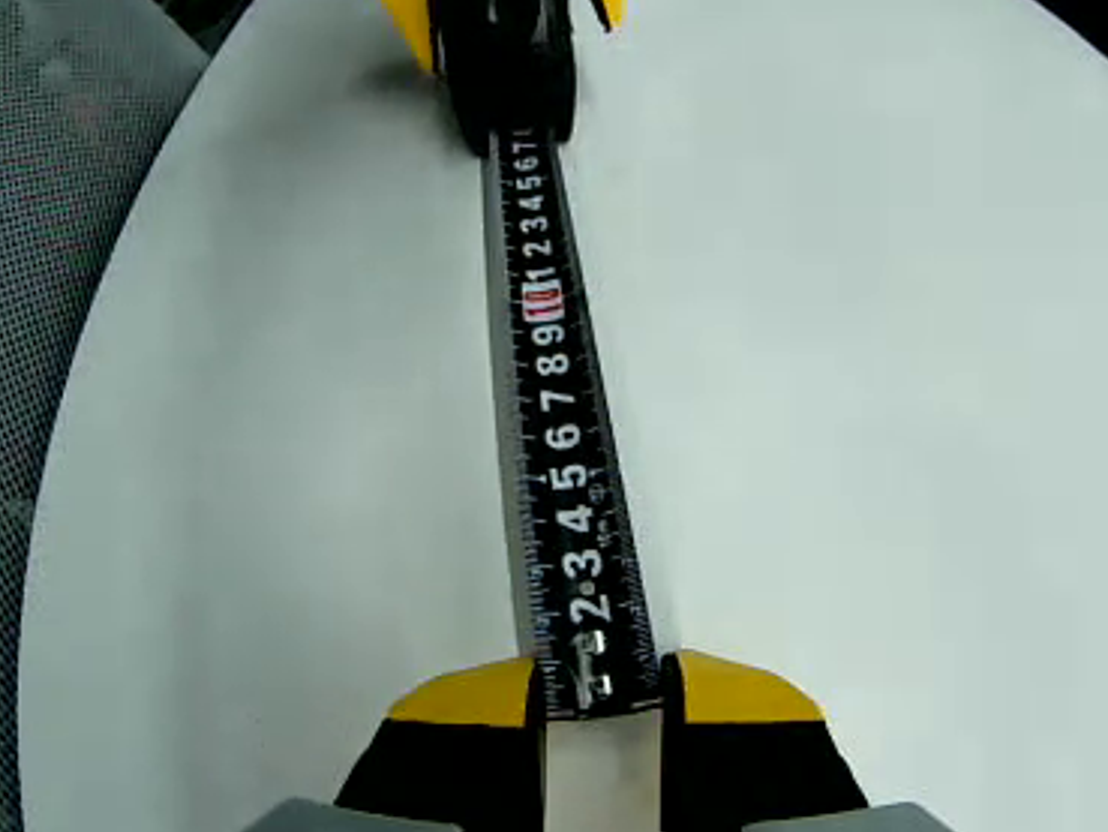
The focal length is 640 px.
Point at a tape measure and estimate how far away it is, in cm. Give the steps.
Pixel: (560, 455)
Edge pixels: (507, 433), (604, 414)
Size in pixels = √((604 - 507)² + (433 - 414)²) = 99 px
Actual size ≈ 2.3 cm
Depth = focal length · actual size / size in pixels = 640 · 2.3 / 99 = 14.9 cm
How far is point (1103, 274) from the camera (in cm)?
17.9
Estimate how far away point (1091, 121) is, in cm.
23.5
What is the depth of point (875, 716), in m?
0.115
